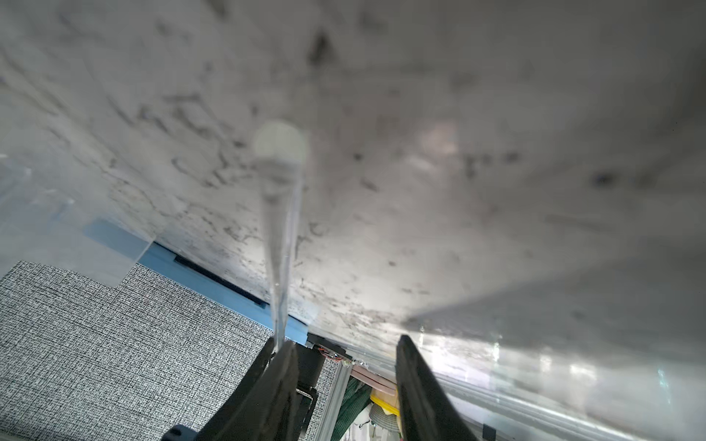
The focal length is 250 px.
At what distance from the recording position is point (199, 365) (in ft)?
2.095

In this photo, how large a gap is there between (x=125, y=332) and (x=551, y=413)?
803mm

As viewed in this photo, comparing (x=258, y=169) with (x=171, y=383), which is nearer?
(x=258, y=169)

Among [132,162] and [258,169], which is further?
[132,162]

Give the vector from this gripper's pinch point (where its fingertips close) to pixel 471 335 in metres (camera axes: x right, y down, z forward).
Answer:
(0.038, -0.017, -0.024)

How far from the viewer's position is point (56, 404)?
0.515 meters

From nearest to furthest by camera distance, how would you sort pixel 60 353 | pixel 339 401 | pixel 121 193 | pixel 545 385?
pixel 545 385, pixel 121 193, pixel 60 353, pixel 339 401

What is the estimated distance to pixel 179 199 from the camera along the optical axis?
78mm

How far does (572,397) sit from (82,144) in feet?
0.556

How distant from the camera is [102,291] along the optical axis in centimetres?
59.5

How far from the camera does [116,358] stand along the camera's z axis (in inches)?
22.61

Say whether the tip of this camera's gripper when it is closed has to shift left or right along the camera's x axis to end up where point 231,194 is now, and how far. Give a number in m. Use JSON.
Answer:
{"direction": "left", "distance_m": 0.024}

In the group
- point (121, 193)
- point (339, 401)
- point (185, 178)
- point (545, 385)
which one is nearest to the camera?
point (185, 178)

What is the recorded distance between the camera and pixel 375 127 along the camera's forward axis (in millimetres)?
26

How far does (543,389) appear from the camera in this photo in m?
0.089

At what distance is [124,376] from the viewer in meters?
0.572

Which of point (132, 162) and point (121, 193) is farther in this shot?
point (121, 193)

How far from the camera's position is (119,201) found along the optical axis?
125mm

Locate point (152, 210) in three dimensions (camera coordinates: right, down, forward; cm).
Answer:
(-8.3, -0.1, 10.8)

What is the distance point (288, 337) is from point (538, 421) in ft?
0.752

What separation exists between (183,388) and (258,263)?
72.7cm

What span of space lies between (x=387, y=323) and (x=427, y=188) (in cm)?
8.7

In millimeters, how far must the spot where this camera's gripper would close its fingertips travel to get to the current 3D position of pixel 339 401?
772

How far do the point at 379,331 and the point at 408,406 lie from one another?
0.047 metres

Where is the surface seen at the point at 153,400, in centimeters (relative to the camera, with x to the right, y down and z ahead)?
(-44.7, 41.7, 58.2)

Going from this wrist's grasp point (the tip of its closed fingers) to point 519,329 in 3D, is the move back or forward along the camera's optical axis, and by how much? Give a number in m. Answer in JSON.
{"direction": "back", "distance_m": 0.041}

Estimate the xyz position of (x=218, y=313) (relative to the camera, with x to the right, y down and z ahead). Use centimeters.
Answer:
(-34.5, 26.5, 68.7)
